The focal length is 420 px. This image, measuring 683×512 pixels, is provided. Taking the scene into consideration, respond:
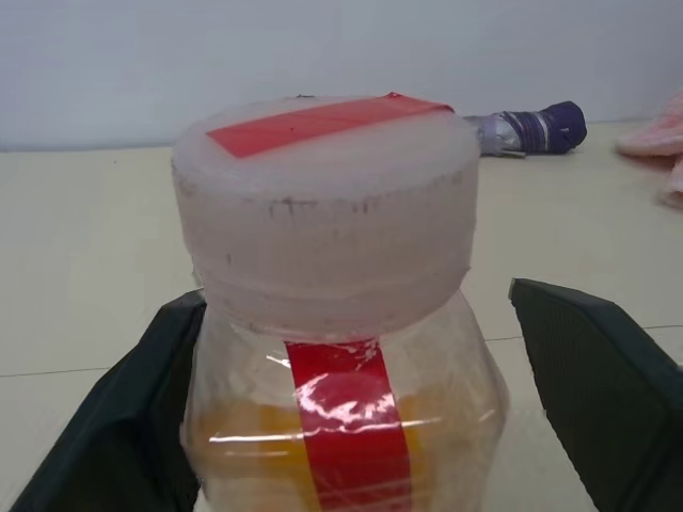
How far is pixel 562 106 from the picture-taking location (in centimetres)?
47.4

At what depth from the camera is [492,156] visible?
1.583ft

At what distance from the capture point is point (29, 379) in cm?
22.8

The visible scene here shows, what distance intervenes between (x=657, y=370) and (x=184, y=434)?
0.244 ft

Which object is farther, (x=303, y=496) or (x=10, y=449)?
(x=10, y=449)

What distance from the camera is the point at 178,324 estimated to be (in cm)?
7.3

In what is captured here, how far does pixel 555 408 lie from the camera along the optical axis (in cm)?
8.3

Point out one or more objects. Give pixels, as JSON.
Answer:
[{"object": "bottle", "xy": [342, 213]}]

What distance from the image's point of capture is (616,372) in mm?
65

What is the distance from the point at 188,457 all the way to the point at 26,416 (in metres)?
0.198

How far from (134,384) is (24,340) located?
0.256 metres

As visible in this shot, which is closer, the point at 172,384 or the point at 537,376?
the point at 172,384

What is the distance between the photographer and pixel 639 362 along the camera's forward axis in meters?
0.063

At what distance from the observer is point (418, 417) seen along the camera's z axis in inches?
2.63

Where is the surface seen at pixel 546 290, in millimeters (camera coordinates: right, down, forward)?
(42, 7, 86)

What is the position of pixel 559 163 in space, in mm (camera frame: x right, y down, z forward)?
(242, -105, 467)

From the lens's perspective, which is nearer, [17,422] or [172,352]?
[172,352]

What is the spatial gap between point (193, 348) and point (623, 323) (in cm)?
7.4
